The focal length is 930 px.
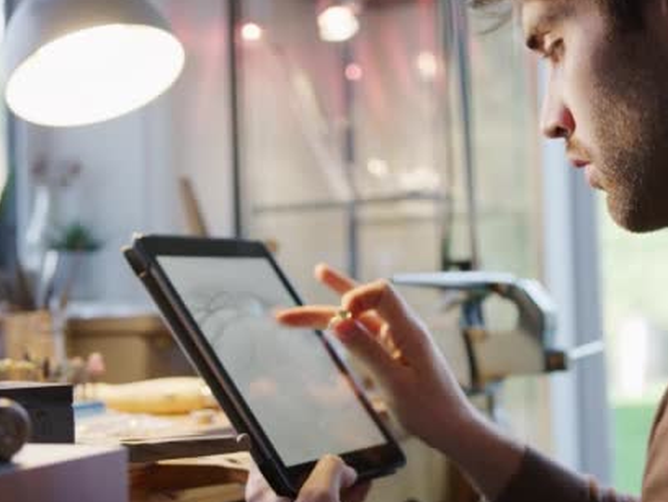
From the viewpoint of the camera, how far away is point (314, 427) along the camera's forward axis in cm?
92

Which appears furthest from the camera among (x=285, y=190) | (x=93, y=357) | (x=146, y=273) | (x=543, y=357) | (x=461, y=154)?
(x=285, y=190)

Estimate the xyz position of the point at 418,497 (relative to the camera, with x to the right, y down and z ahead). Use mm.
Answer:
(129, 375, 1417)

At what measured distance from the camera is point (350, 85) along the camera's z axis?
128 inches

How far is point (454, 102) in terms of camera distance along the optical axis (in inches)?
96.8

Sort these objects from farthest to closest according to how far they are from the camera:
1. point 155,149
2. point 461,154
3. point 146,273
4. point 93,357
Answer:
point 461,154
point 155,149
point 93,357
point 146,273

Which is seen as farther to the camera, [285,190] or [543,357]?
[285,190]

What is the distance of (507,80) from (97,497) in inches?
87.4

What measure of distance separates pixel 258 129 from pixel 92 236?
0.99 metres

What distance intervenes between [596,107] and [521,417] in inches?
70.4

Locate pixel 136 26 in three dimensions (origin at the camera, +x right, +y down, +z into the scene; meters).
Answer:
(-0.23, -0.26, 1.08)

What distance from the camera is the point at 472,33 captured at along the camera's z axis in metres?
2.43

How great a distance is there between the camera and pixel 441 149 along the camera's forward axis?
2.74 metres

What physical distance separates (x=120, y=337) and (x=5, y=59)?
0.72 m

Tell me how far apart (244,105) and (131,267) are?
1.51 metres

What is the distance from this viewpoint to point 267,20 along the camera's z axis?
292 cm

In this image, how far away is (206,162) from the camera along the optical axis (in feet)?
7.56

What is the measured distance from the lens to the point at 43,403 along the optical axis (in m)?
0.76

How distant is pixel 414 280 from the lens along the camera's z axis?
1525mm

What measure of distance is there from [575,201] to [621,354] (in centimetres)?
47

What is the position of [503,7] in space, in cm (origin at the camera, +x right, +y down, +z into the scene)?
(22, -31, 119)

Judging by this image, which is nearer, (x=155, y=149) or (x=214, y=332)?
(x=214, y=332)

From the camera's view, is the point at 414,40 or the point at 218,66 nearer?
the point at 218,66
